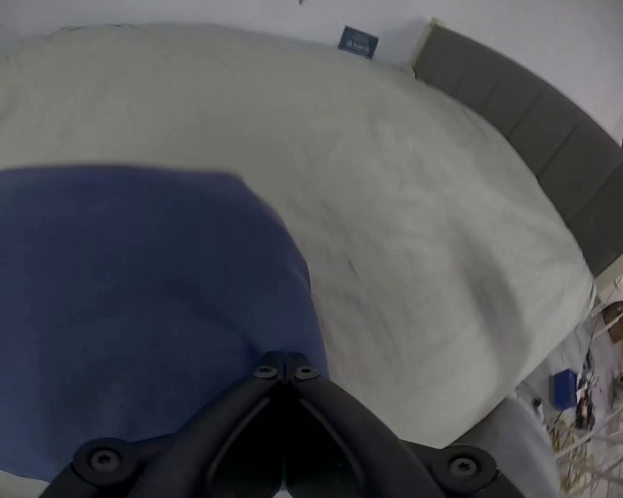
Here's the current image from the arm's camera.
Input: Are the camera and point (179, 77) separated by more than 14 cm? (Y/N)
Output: Y
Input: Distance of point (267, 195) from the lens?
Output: Approx. 21.2 cm
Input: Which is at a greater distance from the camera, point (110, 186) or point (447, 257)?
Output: Point (447, 257)
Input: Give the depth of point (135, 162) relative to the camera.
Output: Approx. 18.0 cm
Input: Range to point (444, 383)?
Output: Approx. 16.8 cm
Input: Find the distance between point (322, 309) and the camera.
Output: Approx. 17.0 cm
